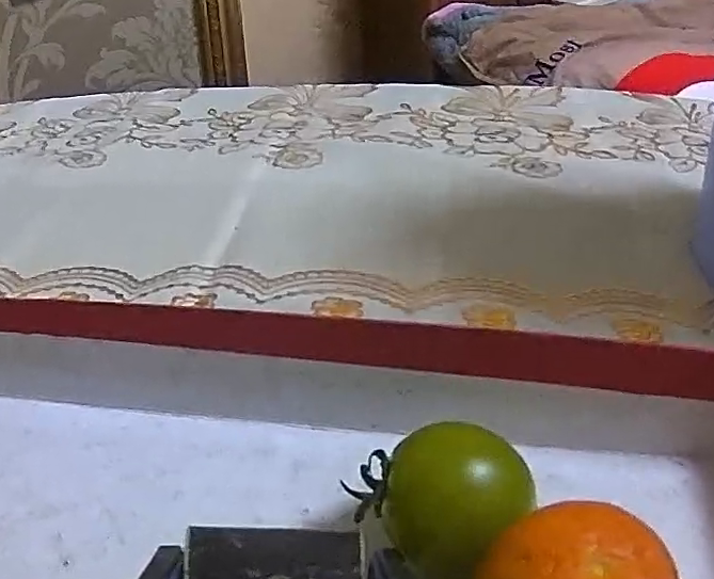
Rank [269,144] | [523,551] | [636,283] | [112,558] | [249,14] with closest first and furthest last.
[523,551] → [112,558] → [636,283] → [269,144] → [249,14]

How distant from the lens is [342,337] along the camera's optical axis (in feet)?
0.69

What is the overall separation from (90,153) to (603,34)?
76.2cm

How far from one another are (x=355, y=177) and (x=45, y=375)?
19.5 cm

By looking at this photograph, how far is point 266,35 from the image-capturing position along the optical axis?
104.1 centimetres

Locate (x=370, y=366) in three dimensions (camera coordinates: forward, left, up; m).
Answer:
(0.210, -0.004, -0.020)

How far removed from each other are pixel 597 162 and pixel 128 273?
0.24 metres

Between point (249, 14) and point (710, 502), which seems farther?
point (249, 14)

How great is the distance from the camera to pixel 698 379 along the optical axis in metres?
0.20

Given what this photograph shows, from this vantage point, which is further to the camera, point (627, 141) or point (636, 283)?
point (627, 141)

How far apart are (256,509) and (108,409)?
6.3cm

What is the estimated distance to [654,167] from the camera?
15.41 inches

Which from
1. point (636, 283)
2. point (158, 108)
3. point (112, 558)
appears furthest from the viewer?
point (158, 108)

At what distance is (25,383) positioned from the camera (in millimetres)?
229

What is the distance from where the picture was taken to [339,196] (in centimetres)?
36.1

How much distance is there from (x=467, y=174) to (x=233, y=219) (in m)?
0.12

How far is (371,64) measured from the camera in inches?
45.34

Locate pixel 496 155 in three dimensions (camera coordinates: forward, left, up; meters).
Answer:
(0.408, -0.073, 0.070)

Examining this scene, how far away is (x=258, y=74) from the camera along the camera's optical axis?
3.468 ft

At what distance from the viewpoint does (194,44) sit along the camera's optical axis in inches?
37.57

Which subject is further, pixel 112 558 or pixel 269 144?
pixel 269 144

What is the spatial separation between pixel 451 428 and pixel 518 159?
0.26 m

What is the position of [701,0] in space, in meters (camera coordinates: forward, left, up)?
(1.198, -0.587, 0.496)
